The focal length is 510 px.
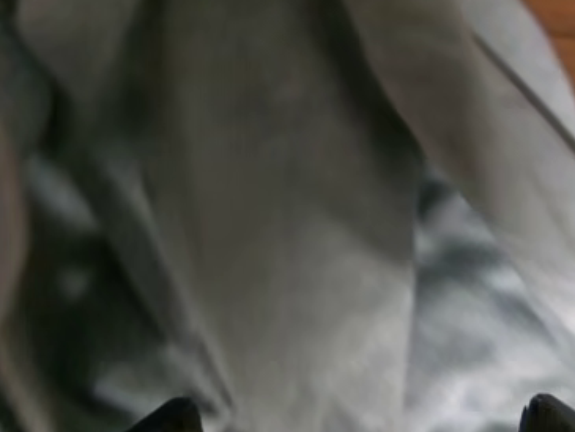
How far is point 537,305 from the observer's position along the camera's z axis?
127 millimetres

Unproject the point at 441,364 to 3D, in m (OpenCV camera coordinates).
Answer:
(0.040, 0.038, 0.126)

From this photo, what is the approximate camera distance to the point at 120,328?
0.12 meters

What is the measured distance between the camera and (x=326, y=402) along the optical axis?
0.12 meters

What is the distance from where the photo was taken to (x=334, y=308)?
0.12 metres

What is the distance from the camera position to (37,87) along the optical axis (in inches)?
4.07

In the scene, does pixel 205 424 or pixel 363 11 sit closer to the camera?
pixel 363 11

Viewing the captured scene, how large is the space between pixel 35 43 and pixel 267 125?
4.4cm

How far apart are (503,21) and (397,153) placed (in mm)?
38

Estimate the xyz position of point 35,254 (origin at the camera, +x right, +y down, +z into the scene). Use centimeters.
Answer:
(-5.0, 0.8, 11.2)

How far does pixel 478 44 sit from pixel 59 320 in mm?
109

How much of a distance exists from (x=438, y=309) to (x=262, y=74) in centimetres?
6.9

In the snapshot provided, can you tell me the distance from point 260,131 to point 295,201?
0.02m

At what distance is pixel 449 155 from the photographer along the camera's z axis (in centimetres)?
11.4

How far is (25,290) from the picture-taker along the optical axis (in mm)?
113

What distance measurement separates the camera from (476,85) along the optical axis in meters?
0.11

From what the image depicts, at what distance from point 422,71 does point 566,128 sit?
1.68 inches

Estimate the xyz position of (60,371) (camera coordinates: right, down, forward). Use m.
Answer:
(-0.049, 0.034, 0.118)

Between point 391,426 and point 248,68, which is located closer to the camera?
point 248,68

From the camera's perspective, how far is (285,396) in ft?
0.40
